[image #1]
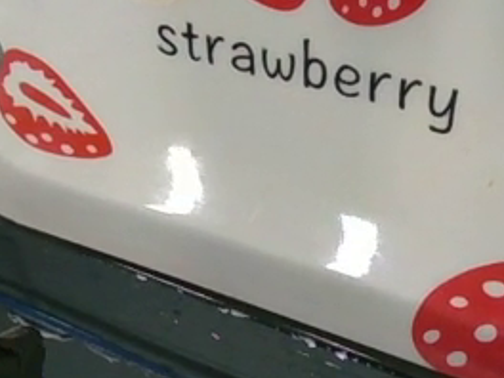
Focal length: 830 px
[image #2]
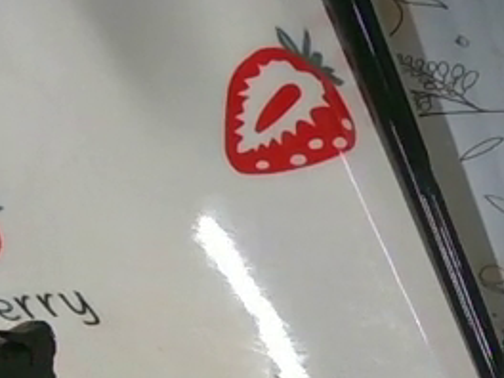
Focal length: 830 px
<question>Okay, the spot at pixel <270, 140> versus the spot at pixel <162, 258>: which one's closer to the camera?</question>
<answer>the spot at pixel <270, 140></answer>
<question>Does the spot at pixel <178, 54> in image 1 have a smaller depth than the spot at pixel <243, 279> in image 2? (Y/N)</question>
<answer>N</answer>
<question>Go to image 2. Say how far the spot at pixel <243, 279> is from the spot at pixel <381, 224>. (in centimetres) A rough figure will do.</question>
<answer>~5 cm</answer>
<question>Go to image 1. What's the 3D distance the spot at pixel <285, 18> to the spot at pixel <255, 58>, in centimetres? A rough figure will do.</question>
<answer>~2 cm</answer>
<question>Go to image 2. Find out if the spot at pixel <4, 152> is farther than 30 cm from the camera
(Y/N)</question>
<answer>N</answer>
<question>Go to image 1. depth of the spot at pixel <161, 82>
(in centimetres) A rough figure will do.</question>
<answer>~30 cm</answer>
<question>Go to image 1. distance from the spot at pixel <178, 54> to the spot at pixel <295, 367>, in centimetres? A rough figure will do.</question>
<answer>~15 cm</answer>
